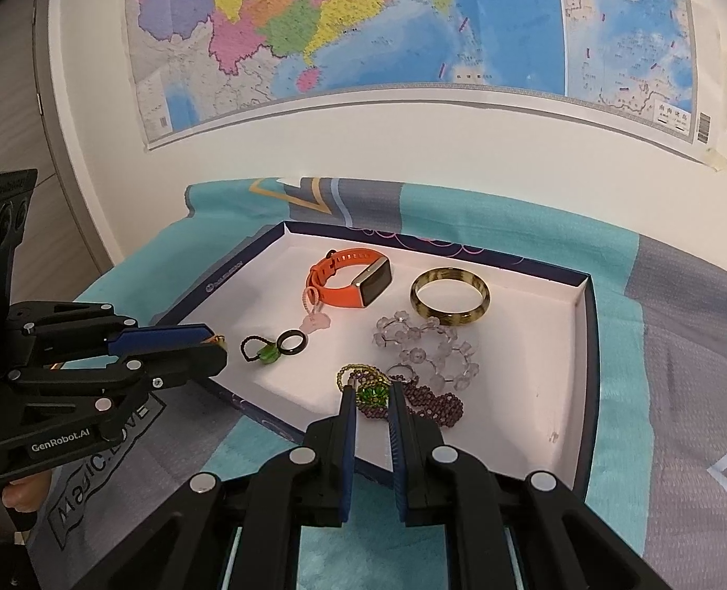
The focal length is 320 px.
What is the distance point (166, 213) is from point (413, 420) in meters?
0.803

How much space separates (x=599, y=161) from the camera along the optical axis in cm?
21.7

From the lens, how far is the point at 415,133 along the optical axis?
30.1 cm

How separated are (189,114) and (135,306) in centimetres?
36.2

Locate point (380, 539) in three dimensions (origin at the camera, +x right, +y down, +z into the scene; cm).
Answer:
(0.8, 11.4, 11.9)

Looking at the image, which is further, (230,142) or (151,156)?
(151,156)

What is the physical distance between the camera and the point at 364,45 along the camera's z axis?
26.1 cm

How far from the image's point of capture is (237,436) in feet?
0.566

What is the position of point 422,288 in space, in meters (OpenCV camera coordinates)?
(0.047, -0.006, 0.257)

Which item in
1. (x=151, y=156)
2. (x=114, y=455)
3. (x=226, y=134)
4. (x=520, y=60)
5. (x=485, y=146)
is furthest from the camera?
(x=151, y=156)

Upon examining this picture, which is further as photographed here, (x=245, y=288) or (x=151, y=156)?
(x=151, y=156)

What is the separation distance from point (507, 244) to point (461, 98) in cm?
15.1

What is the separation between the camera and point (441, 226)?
32.3 cm

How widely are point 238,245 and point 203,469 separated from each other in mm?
270

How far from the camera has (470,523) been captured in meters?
0.051

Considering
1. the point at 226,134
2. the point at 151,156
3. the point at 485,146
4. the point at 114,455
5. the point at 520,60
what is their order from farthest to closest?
the point at 151,156 → the point at 226,134 → the point at 485,146 → the point at 520,60 → the point at 114,455

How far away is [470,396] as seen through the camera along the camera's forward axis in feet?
0.573

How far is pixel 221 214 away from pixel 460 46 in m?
0.423

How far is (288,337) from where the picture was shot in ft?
0.760

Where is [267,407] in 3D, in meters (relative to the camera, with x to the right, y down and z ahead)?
(-0.061, 0.070, 0.187)

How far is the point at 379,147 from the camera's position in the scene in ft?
1.092

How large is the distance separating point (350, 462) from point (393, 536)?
0.079m

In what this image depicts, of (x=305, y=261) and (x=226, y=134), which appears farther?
(x=226, y=134)
